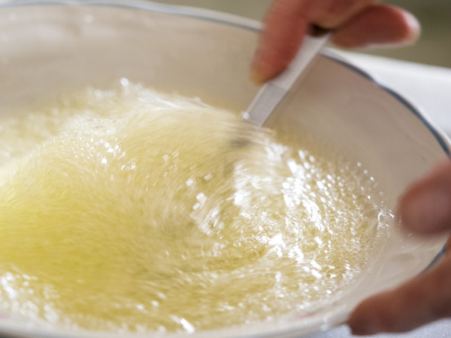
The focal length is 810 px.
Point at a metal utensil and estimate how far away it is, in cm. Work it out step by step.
Pixel: (284, 79)
Edge pixels: (249, 121), (326, 31)
Apparent size = sqrt((326 - 249)^2 + (121 - 31)^2) = 118 px
Real size: about 6.5 cm
Depth = focal length * real size / apparent size = 810 * 6.5 / 118 = 44.6 cm
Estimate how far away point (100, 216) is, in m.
0.397
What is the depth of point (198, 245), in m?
0.397
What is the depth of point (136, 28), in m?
0.512
